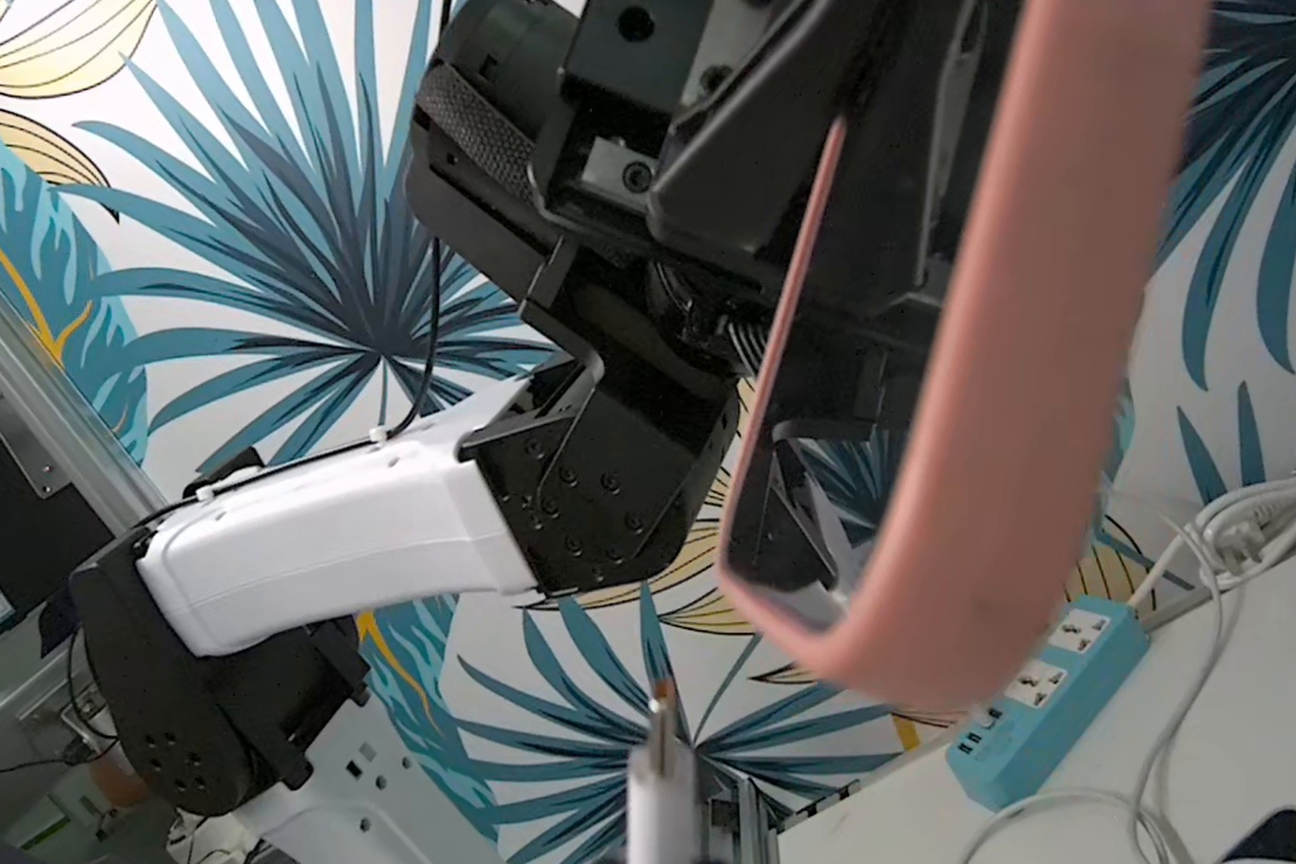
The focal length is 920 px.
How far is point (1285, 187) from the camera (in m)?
0.641
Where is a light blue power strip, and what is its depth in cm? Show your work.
Location: (1026, 726)
Edge pixels: (970, 798), (1121, 605)
Size in the image = √((1121 - 970)² + (798 - 605)²) = 245 px
Real size ≈ 16.5 cm
Distance = focal length · real size / size in the image = 920 · 16.5 / 245 = 62.0 cm
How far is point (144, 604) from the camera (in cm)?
38.5
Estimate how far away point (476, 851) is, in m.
0.448
